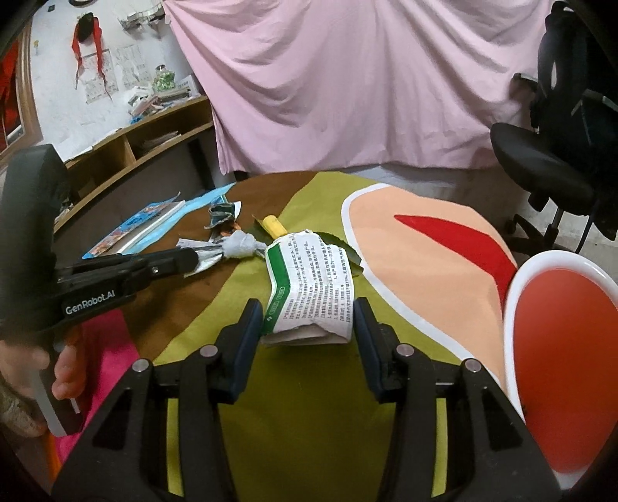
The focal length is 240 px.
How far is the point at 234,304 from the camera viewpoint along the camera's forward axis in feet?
0.556

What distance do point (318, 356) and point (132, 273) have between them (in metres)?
0.118

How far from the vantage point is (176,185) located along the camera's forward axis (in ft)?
3.993

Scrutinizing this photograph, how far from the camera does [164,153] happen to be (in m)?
0.776

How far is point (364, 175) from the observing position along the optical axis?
3.301ft

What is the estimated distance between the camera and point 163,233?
30.3 centimetres

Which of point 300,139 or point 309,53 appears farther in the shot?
point 300,139

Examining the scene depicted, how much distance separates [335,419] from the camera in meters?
0.091

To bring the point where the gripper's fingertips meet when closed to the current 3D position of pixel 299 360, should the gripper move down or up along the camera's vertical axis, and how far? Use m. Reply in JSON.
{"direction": "down", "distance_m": 0.027}

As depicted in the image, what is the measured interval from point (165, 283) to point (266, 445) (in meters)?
0.173

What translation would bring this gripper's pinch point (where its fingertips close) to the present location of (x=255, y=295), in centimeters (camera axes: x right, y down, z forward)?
(-3.8, 0.1, 4.4)

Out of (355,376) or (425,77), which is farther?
(425,77)

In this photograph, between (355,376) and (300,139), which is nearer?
(355,376)

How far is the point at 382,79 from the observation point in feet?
2.245

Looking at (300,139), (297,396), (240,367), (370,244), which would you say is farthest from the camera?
(300,139)

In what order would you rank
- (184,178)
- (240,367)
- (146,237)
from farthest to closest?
(184,178) → (146,237) → (240,367)

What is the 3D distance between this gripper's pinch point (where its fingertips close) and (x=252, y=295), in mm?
61

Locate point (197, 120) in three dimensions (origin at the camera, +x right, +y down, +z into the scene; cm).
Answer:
(-51.4, -60.0, 93.7)

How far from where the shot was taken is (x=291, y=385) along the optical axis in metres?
0.111

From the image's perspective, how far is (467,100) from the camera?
0.588 m

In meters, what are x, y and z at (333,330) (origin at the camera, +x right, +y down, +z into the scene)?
(0.012, 0.036, 0.097)

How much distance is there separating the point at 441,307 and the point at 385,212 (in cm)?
10.7

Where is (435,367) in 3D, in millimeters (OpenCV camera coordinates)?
(47, 44, 68)

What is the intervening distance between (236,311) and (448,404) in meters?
0.146

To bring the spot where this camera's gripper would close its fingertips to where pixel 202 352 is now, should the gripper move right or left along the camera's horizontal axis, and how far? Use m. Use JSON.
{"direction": "left", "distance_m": 0.037}

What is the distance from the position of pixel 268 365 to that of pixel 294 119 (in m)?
0.987
